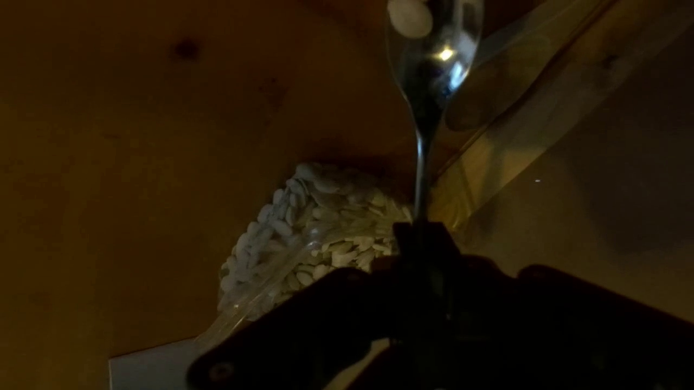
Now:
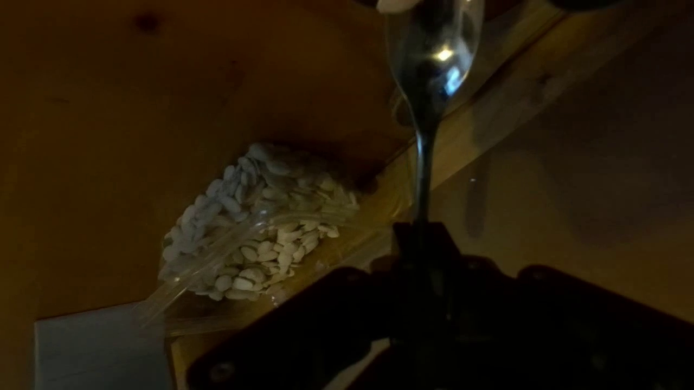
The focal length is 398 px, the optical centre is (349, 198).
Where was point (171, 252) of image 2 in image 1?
[228, 282]
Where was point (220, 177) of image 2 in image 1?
[270, 202]
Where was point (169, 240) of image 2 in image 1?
[225, 271]
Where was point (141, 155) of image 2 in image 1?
[193, 184]
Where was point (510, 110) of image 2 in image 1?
[572, 100]
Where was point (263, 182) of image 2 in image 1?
[312, 202]
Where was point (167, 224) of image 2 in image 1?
[223, 254]
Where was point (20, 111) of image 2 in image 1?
[79, 150]
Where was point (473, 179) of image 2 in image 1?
[537, 179]
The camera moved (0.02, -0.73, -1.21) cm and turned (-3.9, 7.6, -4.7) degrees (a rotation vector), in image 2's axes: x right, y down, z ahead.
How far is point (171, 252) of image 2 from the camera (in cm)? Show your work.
Same point in image 1: (228, 282)
Lens distortion: small
Without the rotation = (228, 282) rotated by (3.9, -7.6, 4.7) degrees = (164, 245)
Shift in x = 164 - 171 = -7 px, too small to triangulate
Depth ≈ 30.4 cm
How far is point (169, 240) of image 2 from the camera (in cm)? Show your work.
Same point in image 1: (225, 271)
Lens distortion: small
Without the rotation = (225, 271) rotated by (3.9, -7.6, 4.7) degrees = (161, 233)
Shift in x = 161 - 169 = -8 px, too small to triangulate
Depth ≈ 32.1 cm
